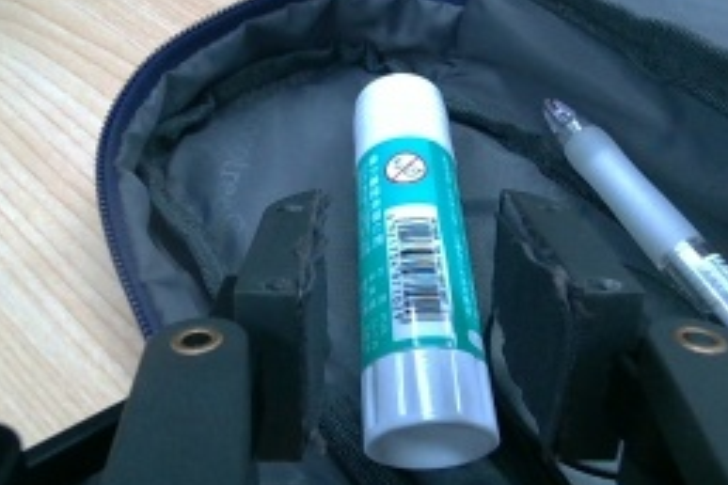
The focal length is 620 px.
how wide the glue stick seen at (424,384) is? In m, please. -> 0.019 m
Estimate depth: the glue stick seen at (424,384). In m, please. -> 0.089 m
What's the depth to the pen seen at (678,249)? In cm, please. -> 13.8 cm
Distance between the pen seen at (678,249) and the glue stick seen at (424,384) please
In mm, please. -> 81 mm
